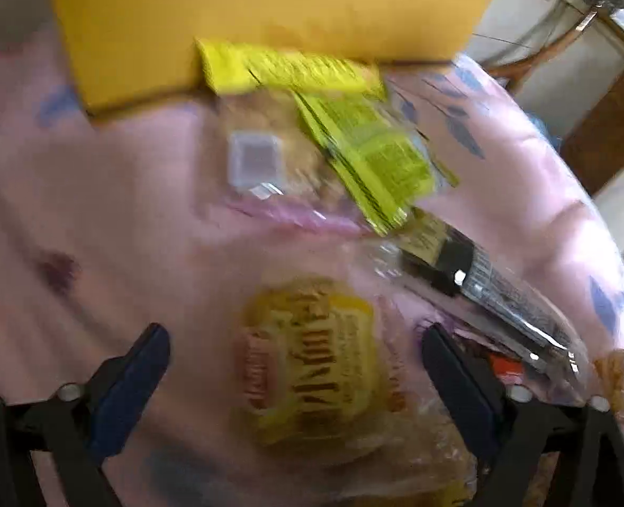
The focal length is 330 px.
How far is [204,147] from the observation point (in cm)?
17.9

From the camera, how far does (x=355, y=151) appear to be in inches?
5.98

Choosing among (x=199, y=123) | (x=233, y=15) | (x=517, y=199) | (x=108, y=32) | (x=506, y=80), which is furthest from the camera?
(x=506, y=80)

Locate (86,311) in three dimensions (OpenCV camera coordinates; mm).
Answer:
(-105, 29, 124)

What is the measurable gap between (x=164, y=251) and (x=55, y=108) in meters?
0.165

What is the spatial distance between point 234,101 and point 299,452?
0.174m

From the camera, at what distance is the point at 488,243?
19.3 centimetres

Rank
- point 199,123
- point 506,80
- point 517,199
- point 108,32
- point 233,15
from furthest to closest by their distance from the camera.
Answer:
point 506,80 → point 517,199 → point 199,123 → point 233,15 → point 108,32

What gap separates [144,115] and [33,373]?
6.61 inches

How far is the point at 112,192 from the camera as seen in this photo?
15.3cm

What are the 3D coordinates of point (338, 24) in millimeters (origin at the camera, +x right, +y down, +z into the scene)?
(19, -145, 169)

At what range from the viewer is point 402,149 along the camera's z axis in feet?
0.530

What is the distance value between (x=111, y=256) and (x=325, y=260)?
0.108 m

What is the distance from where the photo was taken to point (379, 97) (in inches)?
8.44

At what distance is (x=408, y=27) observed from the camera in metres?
0.194

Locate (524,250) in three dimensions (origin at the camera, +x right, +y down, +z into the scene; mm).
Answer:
(154, 0, 199)

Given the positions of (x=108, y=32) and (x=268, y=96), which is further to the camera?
(x=268, y=96)

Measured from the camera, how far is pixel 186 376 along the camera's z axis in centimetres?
12.5

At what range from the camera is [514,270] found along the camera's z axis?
18.8 cm

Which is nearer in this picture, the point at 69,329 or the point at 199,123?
the point at 69,329

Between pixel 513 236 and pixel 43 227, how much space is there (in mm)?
301

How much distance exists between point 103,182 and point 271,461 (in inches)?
6.61

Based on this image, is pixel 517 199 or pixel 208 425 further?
pixel 517 199
